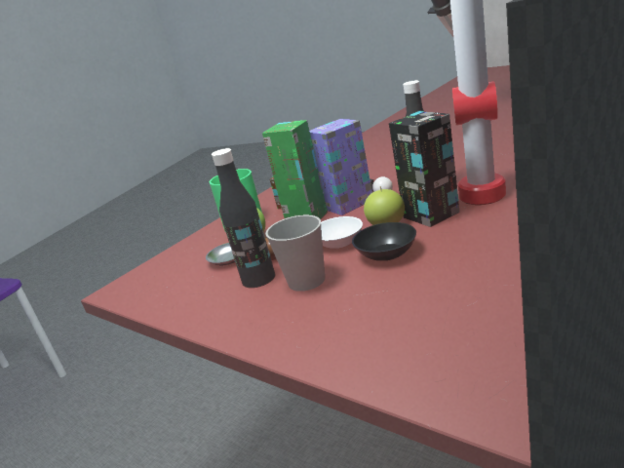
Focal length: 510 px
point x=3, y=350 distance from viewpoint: 2.47 m
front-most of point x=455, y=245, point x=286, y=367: point x=286, y=367
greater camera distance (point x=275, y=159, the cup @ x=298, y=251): point x=275, y=159
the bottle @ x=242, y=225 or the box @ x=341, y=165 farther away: the box
